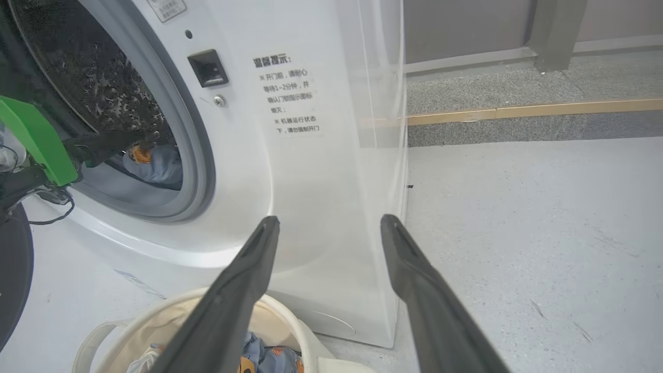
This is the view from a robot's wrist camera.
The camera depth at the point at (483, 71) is eighty-eight centimetres.
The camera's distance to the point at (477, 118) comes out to seventy-six centimetres.
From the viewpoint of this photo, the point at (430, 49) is ninety-four centimetres away.
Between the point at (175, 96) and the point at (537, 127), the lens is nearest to the point at (175, 96).
